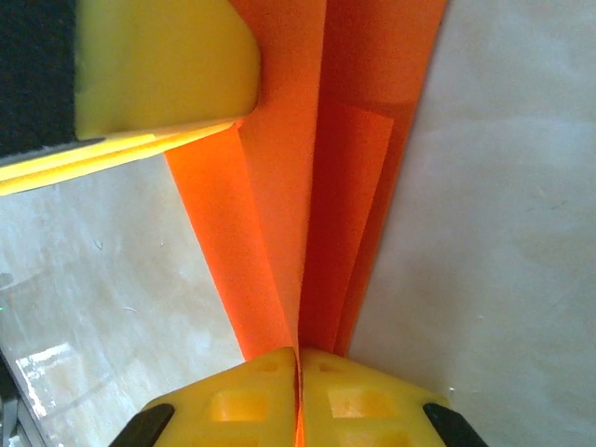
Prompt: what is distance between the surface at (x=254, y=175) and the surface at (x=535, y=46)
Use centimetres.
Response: ~6.2 cm.

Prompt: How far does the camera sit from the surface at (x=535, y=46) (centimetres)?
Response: ~5.7 cm.

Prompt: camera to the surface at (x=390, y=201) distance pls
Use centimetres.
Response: ~7.5 cm.

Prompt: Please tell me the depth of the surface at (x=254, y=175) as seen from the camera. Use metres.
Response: ~0.092 m.

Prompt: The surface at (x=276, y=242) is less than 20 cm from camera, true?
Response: Yes.

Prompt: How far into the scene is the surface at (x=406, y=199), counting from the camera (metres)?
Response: ~0.073 m.

